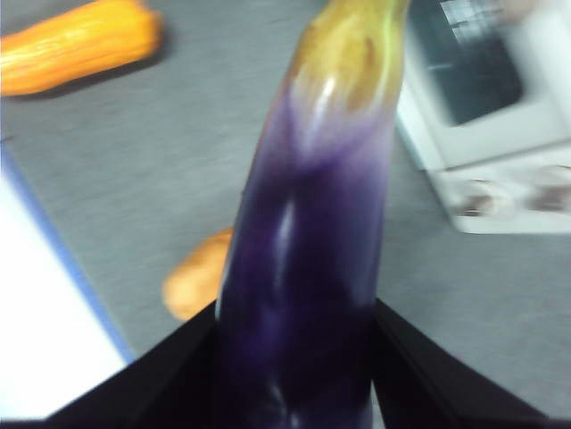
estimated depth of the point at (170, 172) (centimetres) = 34
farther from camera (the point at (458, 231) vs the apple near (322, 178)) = Apple not found.
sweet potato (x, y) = (198, 278)
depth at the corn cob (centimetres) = 30
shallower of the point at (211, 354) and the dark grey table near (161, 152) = point at (211, 354)
